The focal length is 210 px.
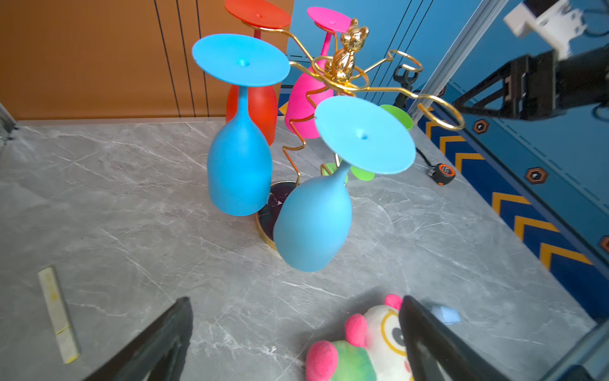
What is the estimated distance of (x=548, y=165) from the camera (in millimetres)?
565

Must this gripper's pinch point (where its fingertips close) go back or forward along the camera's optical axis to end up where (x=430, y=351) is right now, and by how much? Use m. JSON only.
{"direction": "back", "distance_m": 0.018}

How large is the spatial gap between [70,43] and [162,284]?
45.9cm

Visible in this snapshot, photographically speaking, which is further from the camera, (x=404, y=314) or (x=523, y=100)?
(x=523, y=100)

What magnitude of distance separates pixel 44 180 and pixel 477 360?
60.6 cm

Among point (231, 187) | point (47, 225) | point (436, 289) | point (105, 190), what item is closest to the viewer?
point (231, 187)

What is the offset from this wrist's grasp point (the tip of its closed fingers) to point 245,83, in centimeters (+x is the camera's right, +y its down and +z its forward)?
(-3.6, -11.9, 5.7)

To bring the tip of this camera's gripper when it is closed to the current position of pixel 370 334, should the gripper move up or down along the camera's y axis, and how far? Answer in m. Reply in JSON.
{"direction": "down", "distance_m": 0.149}

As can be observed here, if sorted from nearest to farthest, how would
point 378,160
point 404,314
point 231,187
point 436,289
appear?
point 404,314 < point 378,160 < point 231,187 < point 436,289

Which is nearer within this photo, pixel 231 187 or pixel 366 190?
pixel 231 187

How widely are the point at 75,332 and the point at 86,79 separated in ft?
1.50

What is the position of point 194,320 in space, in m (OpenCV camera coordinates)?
(-0.153, 0.187, 0.319)

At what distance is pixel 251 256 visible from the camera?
39.2 cm

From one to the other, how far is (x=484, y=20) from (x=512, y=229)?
0.59 m

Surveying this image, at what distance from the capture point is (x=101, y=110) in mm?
508

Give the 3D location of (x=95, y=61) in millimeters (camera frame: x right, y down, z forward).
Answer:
(-412, -240, 436)

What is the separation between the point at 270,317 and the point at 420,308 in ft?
1.03

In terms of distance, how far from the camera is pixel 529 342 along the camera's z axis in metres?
0.42

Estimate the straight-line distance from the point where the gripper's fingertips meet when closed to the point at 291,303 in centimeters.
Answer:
30.0

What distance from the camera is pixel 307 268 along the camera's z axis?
25.1 centimetres

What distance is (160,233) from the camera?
379mm

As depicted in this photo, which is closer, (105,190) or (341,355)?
(341,355)

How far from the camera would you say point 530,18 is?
10.43 inches

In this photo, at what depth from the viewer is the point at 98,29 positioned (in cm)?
40.3

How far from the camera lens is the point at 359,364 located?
0.918 feet

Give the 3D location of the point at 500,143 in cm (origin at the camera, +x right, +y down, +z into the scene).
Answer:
(62.2, -12.4, 65.2)

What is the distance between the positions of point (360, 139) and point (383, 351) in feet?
0.94
